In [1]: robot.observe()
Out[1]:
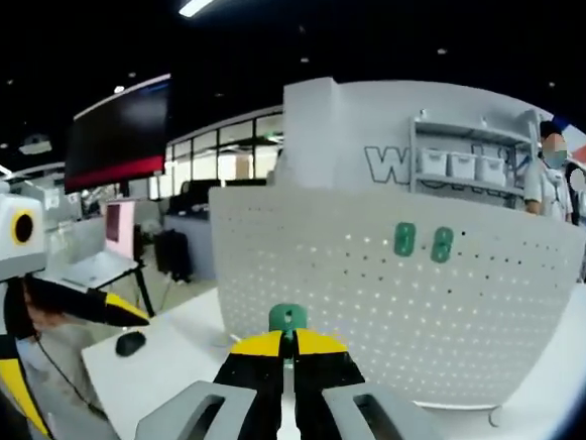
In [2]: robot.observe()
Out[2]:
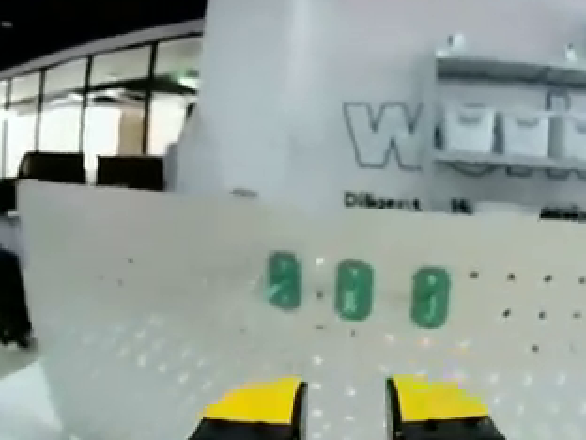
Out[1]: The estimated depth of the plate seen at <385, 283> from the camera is 26.2 centimeters.
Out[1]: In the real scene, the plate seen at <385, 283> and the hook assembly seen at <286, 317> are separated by 18.9 centimeters, point to point.
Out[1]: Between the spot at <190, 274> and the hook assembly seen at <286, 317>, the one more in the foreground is the hook assembly seen at <286, 317>.
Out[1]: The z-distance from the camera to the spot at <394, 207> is 24.4 centimeters.
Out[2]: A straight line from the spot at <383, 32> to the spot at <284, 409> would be 292.2 centimeters long.
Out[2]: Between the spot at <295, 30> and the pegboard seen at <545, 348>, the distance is 279.9 centimeters.
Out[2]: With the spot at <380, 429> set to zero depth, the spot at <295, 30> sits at 234.5 centimeters.
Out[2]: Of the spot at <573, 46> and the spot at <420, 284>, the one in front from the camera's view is the spot at <420, 284>.
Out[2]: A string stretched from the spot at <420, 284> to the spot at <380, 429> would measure 12.6 centimeters.
